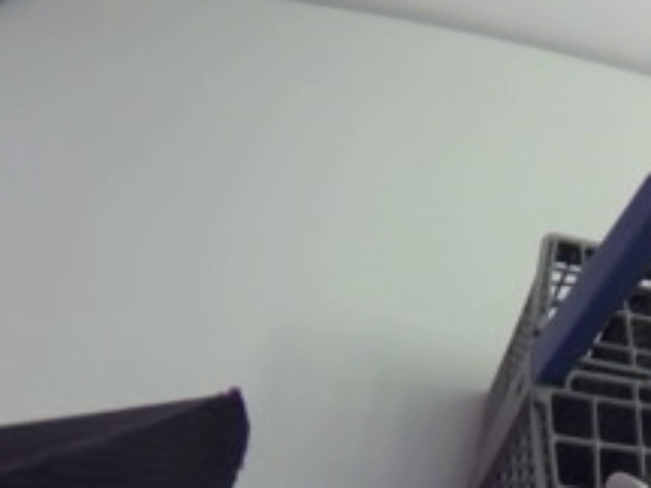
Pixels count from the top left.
distance from camera to the basket at (x=649, y=417) (centimeters): 22
deeper object, the surface at (x=604, y=152) vs the surface at (x=592, y=311): surface at (x=604, y=152)
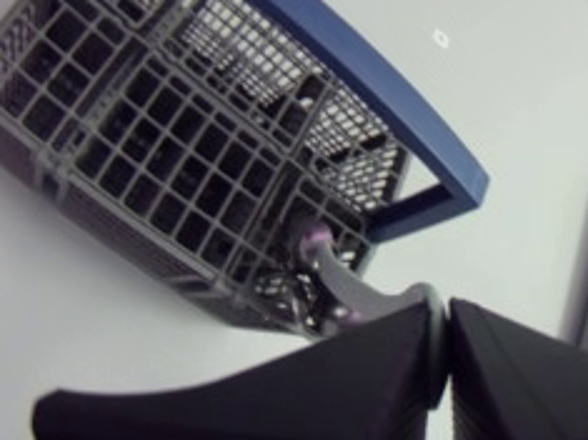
distance from camera to the basket at (x=178, y=111) (centimeters): 27
deeper object, the surface at (x=268, y=156) vs the surface at (x=231, y=321): surface at (x=231, y=321)
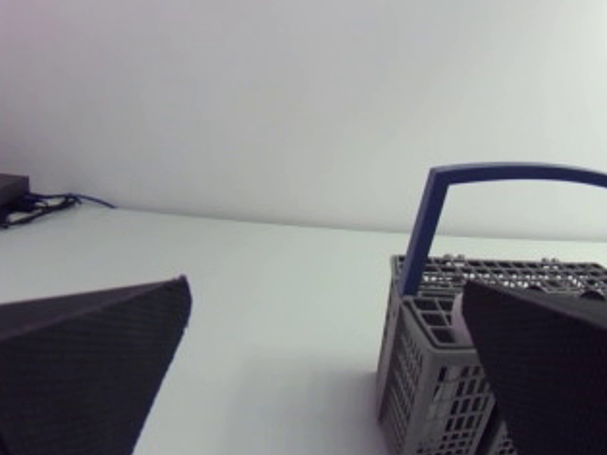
distance from camera to the surface at (x=376, y=0) (centimeters): 69
deeper object, the basket at (x=459, y=371) vs the surface at (x=482, y=51): surface at (x=482, y=51)
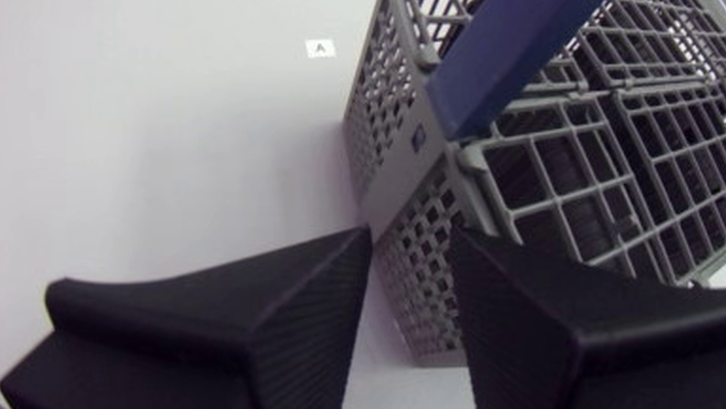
distance from camera to the surface at (x=65, y=209) (centimeters): 19
deeper object, the surface at (x=420, y=194) vs the surface at (x=352, y=243): surface at (x=420, y=194)
